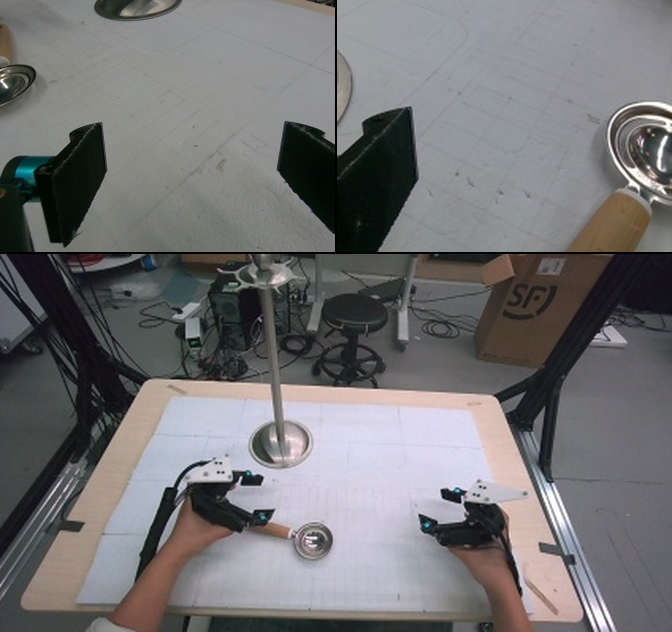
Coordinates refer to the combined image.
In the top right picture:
### Depth of the point at (x=597, y=187) from the viewer?
7.2 inches

### Estimate the true distance between the point at (x=650, y=156) and the handle @ (x=597, y=249).
3.0 inches

### Estimate depth: the handle @ (x=597, y=249).
5.6 inches

### Is the point at (x=509, y=235) nearer to the point the photo was taken from than the point at (x=466, y=127)?
Yes

